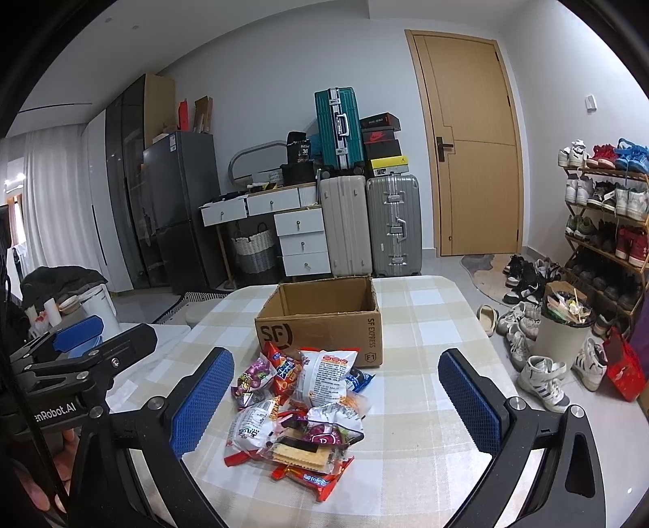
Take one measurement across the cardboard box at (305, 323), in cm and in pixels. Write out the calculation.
True size ≈ 20.3 cm
Edges: (255, 325), (381, 321)
Size in the image = √((381 − 255)² + (325 − 321)²) = 126 px
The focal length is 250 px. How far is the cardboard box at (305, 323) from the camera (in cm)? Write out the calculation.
Distance from the camera = focal length × true size / size in the image = 250 × 20.3 / 126 = 40.3 cm
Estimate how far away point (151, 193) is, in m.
1.974
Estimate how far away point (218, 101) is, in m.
2.055
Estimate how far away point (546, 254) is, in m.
1.942
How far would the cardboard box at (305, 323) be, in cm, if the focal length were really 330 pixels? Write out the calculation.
Distance from the camera = focal length × true size / size in the image = 330 × 20.3 / 126 = 53.2 cm
